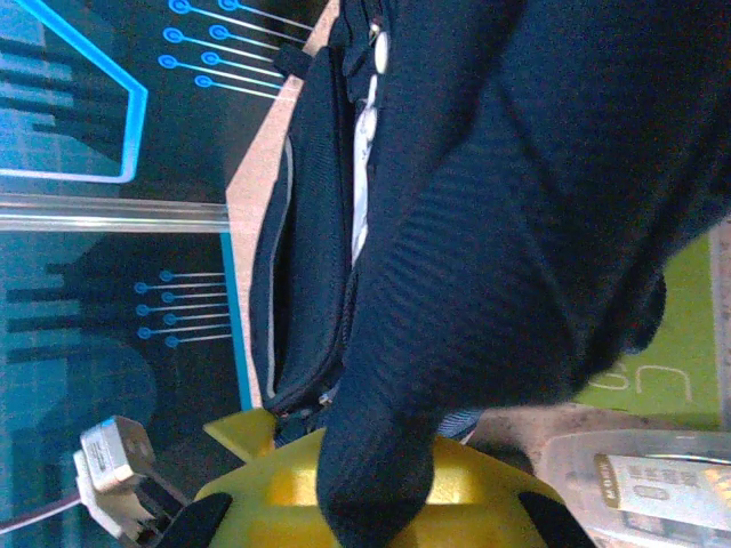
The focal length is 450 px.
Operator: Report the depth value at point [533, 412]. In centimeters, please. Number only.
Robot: 24.0
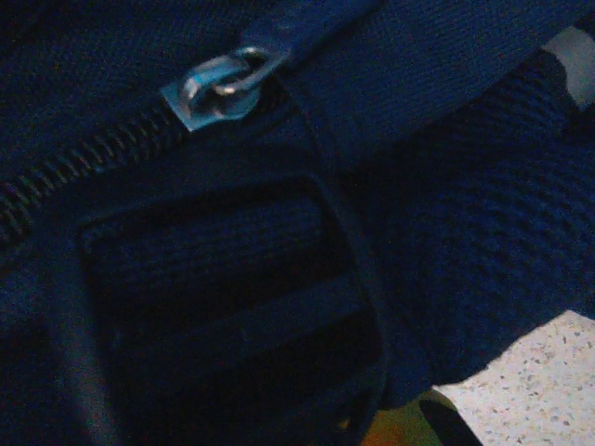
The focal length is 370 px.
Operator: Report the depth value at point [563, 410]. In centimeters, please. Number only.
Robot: 16.3
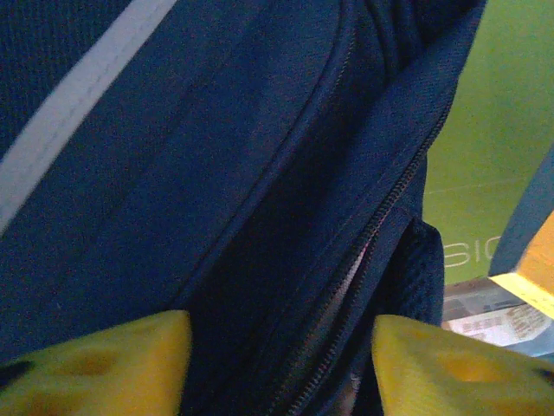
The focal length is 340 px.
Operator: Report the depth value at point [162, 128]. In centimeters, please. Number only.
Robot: 9.7
